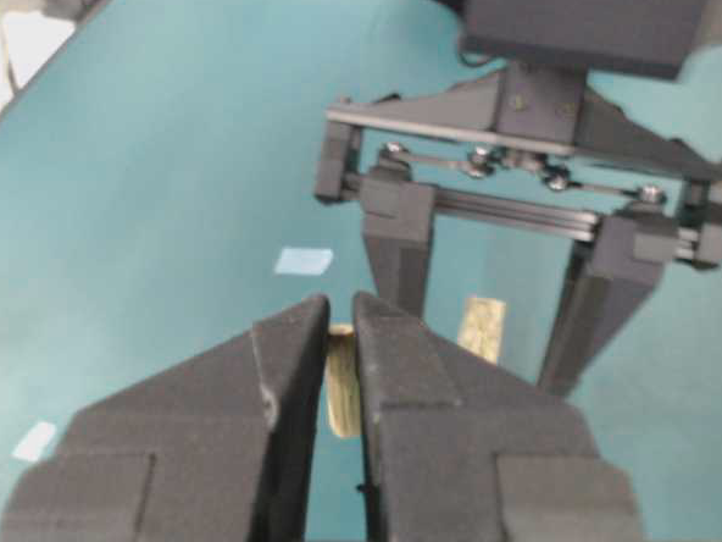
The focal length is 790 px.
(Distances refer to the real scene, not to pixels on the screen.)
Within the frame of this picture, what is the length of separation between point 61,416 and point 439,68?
1.058 ft

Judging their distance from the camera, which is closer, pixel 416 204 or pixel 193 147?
pixel 416 204

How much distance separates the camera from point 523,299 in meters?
0.382

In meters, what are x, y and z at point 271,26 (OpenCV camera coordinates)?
(-0.063, -0.171, 0.559)

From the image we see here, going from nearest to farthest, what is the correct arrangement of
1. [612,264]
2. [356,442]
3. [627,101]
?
[612,264] → [356,442] → [627,101]

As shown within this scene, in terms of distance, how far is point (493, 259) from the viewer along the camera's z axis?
0.400m

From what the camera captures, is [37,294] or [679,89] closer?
[37,294]

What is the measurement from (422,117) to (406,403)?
19.0cm

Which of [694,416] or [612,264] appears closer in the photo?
[612,264]

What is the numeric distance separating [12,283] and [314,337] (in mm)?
306

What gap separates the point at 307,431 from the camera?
0.422ft

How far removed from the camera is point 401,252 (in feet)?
0.905

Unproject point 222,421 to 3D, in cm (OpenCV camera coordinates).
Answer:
(-1.6, 1.7, 8.9)

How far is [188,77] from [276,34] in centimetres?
7.5

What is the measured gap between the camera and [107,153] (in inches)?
18.12

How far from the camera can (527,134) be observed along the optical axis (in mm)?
263

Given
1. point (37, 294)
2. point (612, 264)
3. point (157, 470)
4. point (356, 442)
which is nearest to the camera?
point (157, 470)

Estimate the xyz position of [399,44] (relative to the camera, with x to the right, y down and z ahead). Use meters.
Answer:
(0.026, -0.153, 0.541)

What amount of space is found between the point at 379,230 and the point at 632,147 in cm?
8.8

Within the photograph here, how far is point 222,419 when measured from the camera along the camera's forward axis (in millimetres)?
90

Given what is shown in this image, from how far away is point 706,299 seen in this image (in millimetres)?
384

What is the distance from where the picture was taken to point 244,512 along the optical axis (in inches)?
3.16

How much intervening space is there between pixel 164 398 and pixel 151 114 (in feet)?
1.378
